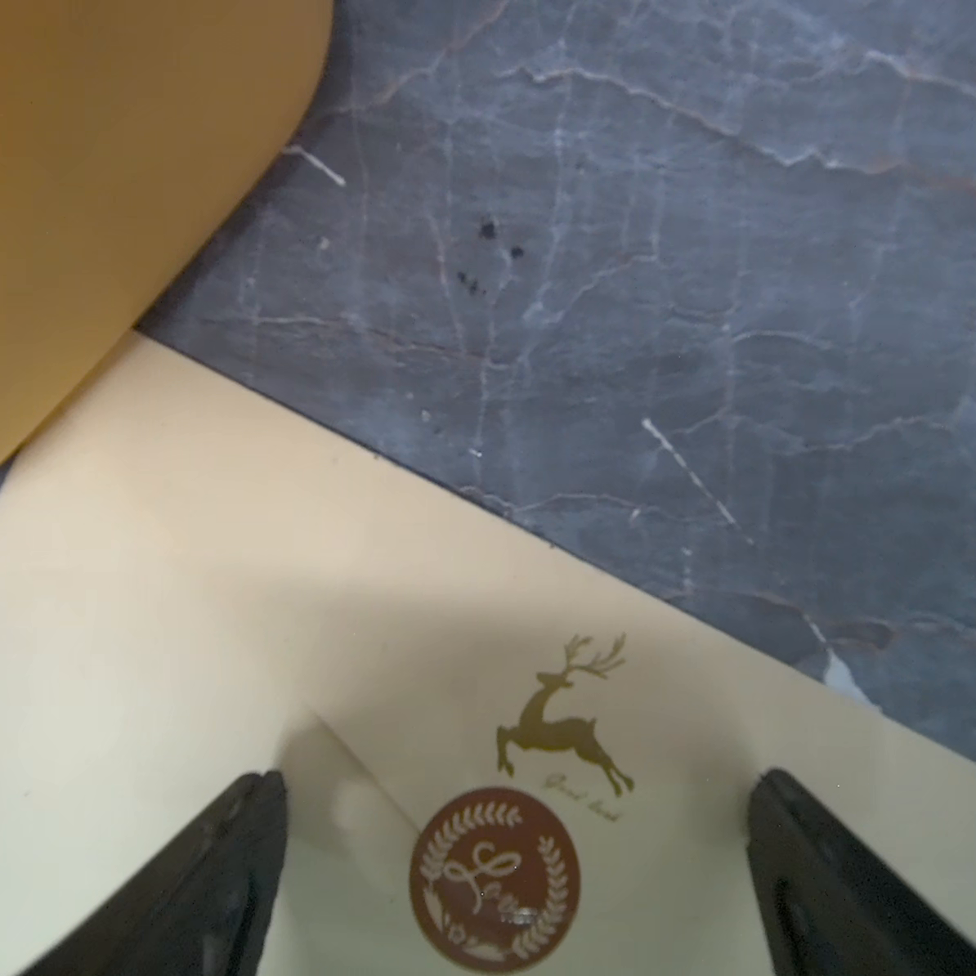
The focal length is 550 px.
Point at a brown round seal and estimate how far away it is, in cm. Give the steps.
Position in the image: (494, 863)
Edges: (410, 880), (579, 880)
Span in the image = 579 − 410 = 169 px
Real span ≈ 3.0 cm
Depth = focal length × real span / span in the image = 550 × 3.0 / 169 = 9.8 cm
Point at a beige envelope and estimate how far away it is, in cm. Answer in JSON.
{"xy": [227, 601], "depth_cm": 10.0}
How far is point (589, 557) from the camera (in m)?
0.100
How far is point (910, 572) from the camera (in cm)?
10.0
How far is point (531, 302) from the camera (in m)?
0.103
